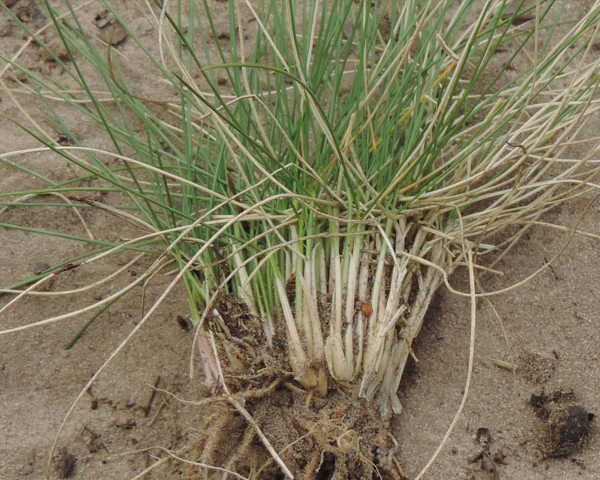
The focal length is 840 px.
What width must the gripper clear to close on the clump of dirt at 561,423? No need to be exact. about 16 mm
